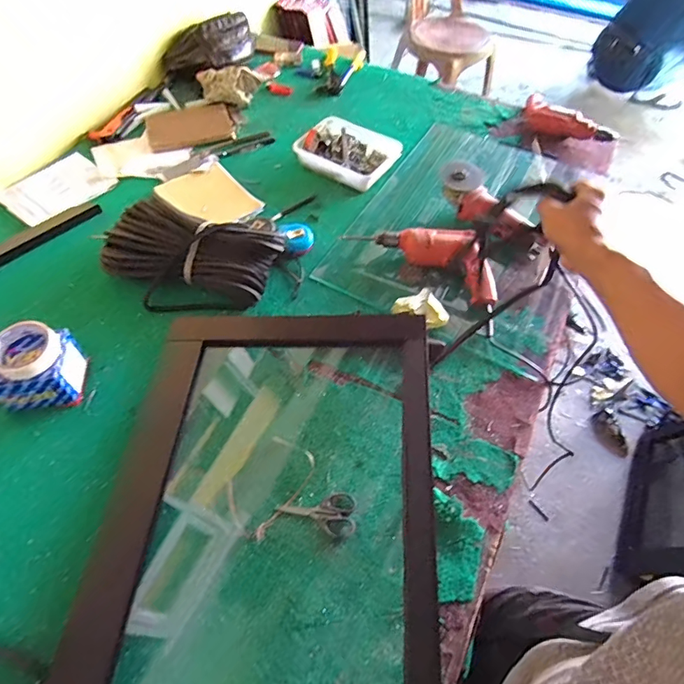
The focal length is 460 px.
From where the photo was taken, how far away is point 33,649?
57.3 centimetres

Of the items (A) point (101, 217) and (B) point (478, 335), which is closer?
(B) point (478, 335)

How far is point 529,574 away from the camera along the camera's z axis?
123.1 cm

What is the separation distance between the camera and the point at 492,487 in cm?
70.5

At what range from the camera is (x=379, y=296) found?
0.967 metres

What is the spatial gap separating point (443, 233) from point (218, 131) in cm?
65.6

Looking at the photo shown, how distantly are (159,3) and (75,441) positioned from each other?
1189 millimetres

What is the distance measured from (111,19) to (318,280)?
0.907 m

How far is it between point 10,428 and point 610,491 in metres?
1.508

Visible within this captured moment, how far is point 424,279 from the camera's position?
0.951 meters

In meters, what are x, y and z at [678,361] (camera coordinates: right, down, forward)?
(0.314, 0.018, 0.432)

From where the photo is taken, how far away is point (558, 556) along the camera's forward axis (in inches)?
49.59

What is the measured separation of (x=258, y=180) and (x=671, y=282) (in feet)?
6.319

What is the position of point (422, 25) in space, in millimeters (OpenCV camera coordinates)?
(379, -1483, 2175)

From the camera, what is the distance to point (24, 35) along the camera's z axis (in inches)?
41.24

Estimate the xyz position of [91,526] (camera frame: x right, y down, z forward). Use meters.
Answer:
(-0.366, 0.269, 0.677)

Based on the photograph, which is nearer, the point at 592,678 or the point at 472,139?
the point at 592,678

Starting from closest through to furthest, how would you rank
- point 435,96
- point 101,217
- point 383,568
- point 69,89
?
1. point 383,568
2. point 101,217
3. point 69,89
4. point 435,96

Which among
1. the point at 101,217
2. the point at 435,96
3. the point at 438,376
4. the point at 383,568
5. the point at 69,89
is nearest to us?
the point at 383,568

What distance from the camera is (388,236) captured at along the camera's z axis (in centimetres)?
93.7

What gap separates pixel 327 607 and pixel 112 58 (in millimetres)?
1353

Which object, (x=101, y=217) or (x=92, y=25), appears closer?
(x=101, y=217)

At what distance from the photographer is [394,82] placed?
1.369 m
